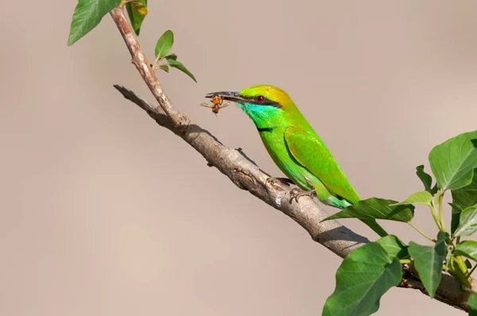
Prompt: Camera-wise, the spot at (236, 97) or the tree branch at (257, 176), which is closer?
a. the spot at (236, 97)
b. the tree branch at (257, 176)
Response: b. the tree branch at (257, 176)

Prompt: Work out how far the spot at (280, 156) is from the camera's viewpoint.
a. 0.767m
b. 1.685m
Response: a. 0.767m

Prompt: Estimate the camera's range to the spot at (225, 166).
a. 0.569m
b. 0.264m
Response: a. 0.569m

